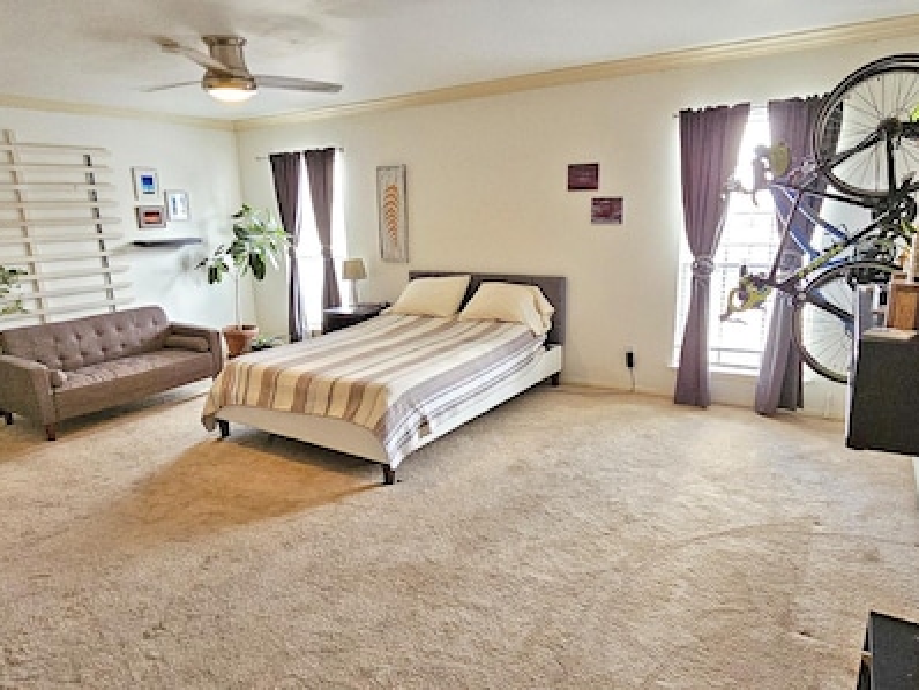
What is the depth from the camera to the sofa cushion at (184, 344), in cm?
498.2
